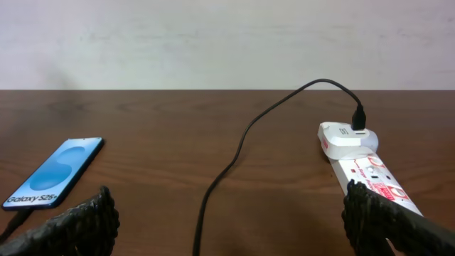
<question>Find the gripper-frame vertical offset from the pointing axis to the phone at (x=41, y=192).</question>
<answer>down 5.7 in</answer>
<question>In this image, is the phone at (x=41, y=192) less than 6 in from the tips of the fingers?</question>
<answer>nope</answer>
